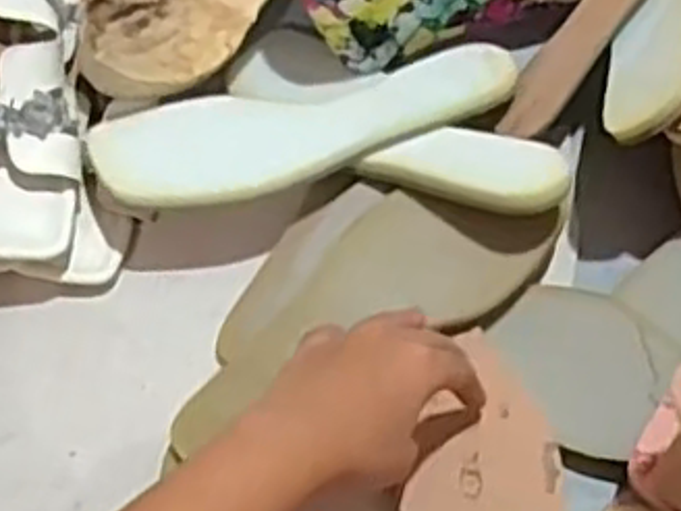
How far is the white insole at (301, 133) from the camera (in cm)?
64.6
